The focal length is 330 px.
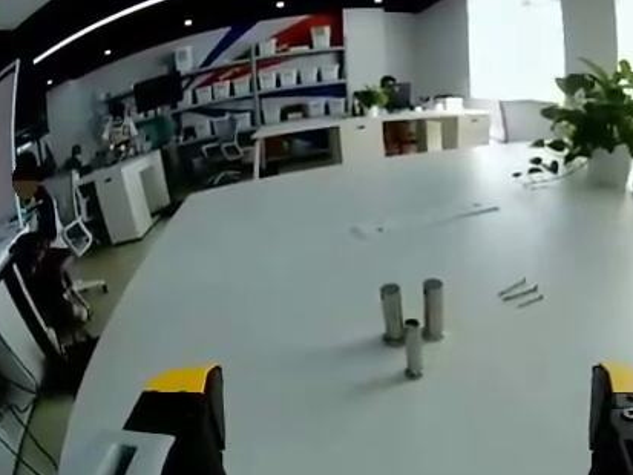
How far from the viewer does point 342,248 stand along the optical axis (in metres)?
0.531

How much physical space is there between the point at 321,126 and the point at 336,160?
43.7 centimetres

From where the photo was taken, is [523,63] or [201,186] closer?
[523,63]

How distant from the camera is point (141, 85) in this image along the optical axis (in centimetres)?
318.6

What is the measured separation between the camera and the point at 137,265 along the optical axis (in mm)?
2518

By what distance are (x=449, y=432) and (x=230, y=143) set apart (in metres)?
4.931

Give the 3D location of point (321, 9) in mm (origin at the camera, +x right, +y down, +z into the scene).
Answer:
(-167, -3878, 4637)

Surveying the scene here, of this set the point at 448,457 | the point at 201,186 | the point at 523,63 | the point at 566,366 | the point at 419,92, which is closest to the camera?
the point at 448,457

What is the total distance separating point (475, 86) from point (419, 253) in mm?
4240

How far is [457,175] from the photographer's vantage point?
2.712ft

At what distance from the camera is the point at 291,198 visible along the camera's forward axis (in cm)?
84.0

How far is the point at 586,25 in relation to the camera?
1.546m

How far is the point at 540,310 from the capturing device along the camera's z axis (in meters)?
0.298

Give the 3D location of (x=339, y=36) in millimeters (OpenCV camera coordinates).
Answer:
(206, -3424, 4808)

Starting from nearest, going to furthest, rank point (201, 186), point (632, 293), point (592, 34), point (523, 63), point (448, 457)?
point (448, 457) < point (632, 293) < point (592, 34) < point (523, 63) < point (201, 186)

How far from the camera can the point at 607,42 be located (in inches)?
55.44

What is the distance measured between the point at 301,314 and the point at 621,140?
31.18 inches

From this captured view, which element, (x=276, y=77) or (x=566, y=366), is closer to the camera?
(x=566, y=366)

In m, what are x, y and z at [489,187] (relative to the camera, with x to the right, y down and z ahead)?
(0.413, -0.121, 0.696)

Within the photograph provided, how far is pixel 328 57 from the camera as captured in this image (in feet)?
15.652

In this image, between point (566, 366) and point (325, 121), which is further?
point (325, 121)

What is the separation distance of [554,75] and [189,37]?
5.467 metres

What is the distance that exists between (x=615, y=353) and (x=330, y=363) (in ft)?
0.964
